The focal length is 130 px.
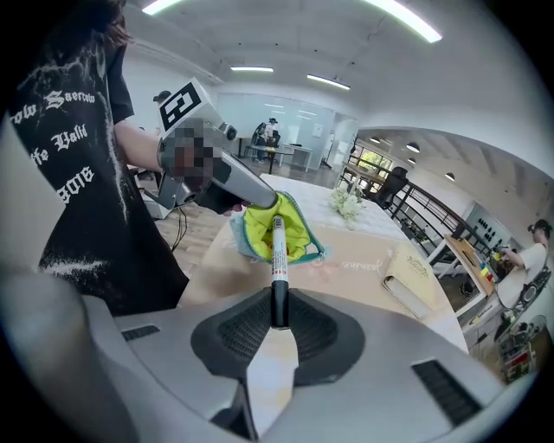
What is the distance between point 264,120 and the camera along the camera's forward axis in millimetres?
3975

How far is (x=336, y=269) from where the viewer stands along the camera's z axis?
11.56 inches

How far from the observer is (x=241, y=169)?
12.6cm

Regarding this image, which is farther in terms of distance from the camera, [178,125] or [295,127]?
[295,127]

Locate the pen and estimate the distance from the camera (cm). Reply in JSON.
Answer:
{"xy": [279, 260], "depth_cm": 12.8}

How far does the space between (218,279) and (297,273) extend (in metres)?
0.159

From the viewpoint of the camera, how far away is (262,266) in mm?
266

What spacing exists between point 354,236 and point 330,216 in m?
0.121

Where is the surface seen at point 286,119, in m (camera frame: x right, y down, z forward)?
(0.239, -3.801, 3.993)

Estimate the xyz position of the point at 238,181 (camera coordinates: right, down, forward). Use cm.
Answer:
(-4.3, -4.5, 12.9)

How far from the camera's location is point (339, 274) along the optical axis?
28.3cm

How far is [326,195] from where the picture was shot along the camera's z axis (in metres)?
0.665

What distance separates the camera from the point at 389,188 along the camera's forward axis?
185.0 centimetres

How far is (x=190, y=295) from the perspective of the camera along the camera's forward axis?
18.3 centimetres

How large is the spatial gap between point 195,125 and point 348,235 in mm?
472

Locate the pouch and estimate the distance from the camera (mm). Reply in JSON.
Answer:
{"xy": [296, 235], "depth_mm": 172}

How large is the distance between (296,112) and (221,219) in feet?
15.596

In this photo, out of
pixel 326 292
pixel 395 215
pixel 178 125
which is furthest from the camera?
pixel 395 215

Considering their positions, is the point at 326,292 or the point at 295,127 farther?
the point at 295,127
